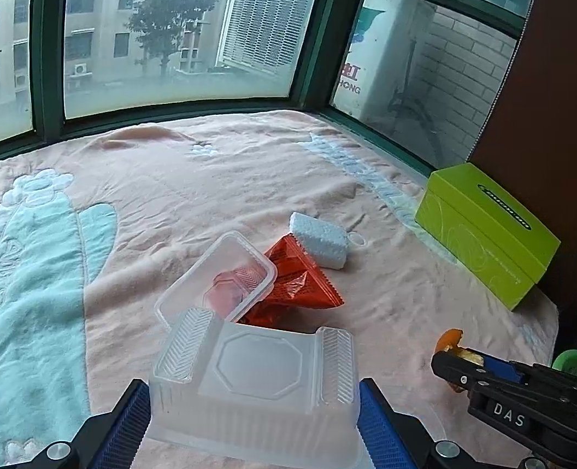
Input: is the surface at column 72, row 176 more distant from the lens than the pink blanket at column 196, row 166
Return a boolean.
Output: false
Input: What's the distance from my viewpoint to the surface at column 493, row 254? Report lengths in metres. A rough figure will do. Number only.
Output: 0.40
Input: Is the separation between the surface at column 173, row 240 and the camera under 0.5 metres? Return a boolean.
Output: true
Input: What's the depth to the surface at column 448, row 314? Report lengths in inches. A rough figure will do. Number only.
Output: 14
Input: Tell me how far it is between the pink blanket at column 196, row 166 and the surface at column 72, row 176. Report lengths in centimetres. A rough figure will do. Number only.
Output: 17
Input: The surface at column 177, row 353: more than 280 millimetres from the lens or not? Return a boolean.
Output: false
